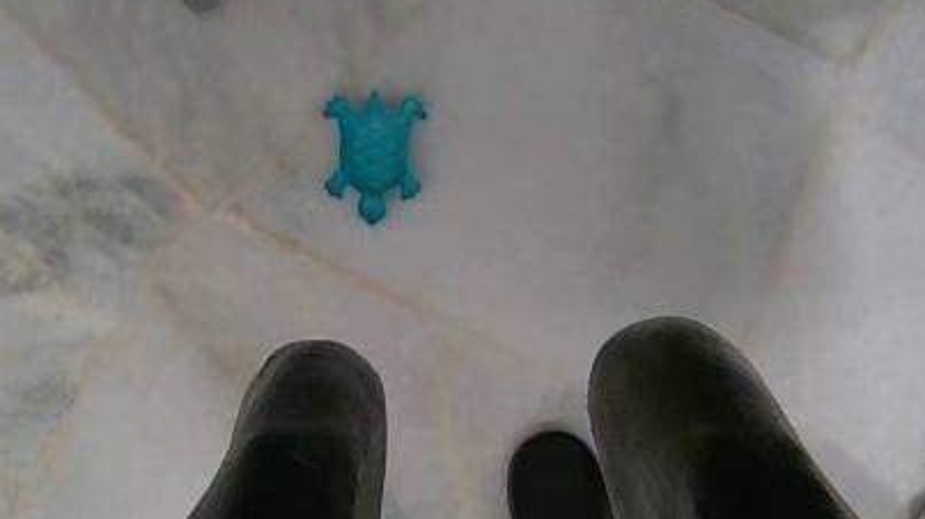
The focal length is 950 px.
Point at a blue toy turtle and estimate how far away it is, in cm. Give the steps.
Pixel: (372, 150)
Opposite edges: (375, 93), (375, 223)
Apparent size = 223 - 93 = 130 px
Physical size ≈ 9.1 cm
Depth = focal length * physical size / apparent size = 950 * 9.1 / 130 = 66.5 cm
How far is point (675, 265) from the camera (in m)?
0.66
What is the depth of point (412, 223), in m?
0.66
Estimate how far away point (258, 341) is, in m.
0.67
